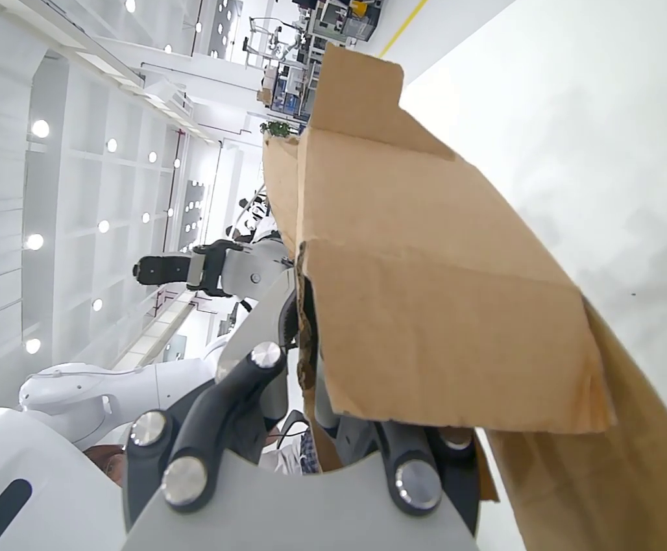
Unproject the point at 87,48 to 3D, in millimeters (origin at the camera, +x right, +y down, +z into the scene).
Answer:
(-2958, -2729, 3241)

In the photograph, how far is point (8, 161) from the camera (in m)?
3.19

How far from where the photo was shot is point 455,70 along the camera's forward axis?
46.7 cm

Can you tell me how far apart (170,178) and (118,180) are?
1.55m

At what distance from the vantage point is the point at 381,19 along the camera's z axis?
3.20 metres

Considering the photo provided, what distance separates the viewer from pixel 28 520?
254mm

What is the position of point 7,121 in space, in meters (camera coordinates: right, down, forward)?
(-3.842, -1.813, 3.094)

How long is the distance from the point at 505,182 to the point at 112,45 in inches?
223.57

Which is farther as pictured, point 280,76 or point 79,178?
point 280,76

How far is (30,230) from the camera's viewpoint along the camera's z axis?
3.61m

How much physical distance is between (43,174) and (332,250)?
5.38 meters

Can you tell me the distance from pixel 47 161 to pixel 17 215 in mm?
814

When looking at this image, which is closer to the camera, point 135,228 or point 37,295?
point 37,295

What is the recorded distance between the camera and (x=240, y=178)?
639.6cm

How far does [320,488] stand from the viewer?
58mm

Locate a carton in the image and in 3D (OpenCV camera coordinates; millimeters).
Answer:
(429, 289), at (24, 3, 78)

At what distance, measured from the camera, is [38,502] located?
272mm

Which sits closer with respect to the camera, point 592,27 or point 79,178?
point 592,27
